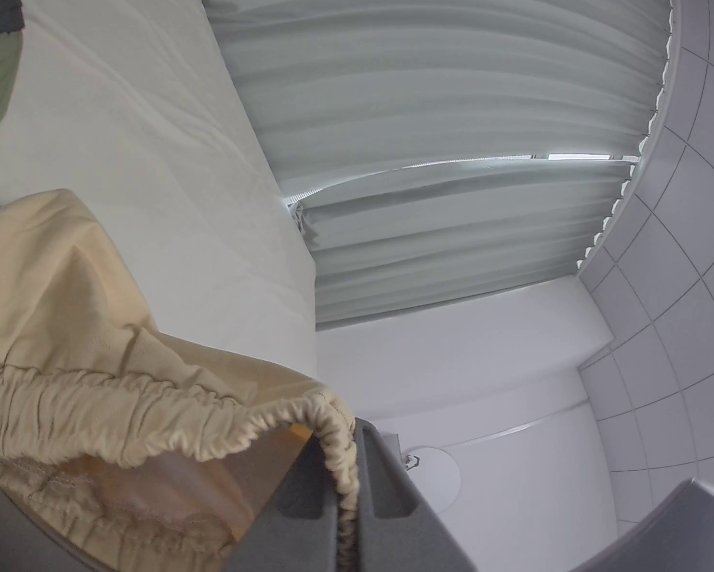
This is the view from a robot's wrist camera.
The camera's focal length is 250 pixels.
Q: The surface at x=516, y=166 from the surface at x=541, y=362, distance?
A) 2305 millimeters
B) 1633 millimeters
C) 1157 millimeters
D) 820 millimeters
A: B
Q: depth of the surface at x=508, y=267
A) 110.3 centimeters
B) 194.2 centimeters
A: B
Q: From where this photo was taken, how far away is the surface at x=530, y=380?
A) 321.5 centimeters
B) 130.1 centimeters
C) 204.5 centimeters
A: C
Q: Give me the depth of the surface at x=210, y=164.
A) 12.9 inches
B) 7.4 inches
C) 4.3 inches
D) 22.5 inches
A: D
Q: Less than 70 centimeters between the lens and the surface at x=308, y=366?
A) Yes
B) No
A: B
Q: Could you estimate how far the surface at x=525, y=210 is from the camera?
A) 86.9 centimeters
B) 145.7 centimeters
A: B
